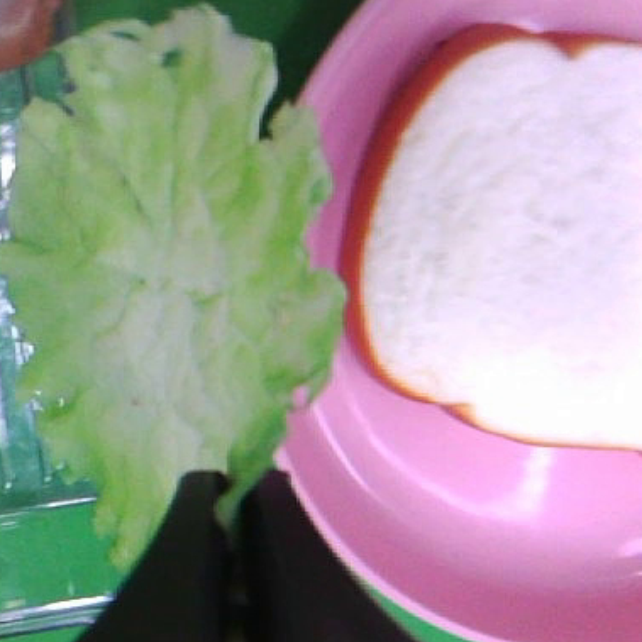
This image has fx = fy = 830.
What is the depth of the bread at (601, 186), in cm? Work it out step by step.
True span ≈ 10.0 cm
Edges: (534, 440), (639, 44)
Apparent span = √((639 − 534)² + (440 − 44)²) = 410 px
Distance from the camera = focal length × true span / apparent span = 830 × 10.0 / 410 = 20.2 cm
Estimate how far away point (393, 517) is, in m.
0.233
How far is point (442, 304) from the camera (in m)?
0.208
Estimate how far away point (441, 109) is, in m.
0.196
